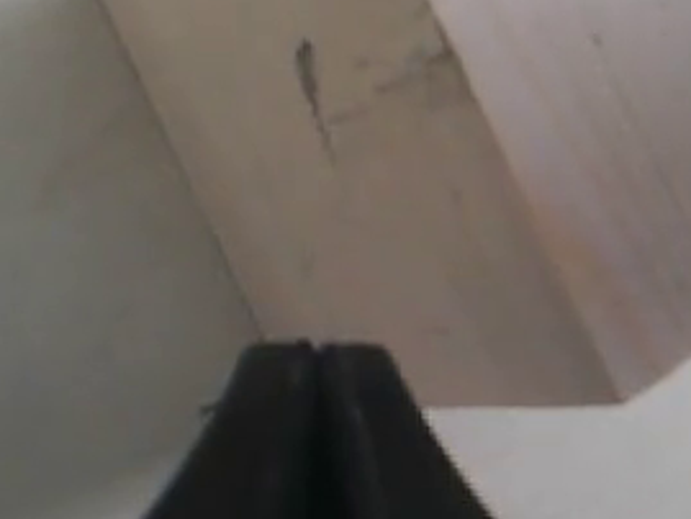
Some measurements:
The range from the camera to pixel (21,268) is 7 in.
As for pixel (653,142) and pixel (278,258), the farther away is pixel (278,258).
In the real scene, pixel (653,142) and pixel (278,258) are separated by 3 in, point to point.
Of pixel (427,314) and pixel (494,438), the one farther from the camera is pixel (494,438).
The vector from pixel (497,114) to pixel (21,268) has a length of 4 in.
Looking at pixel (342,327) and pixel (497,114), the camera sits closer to pixel (497,114).
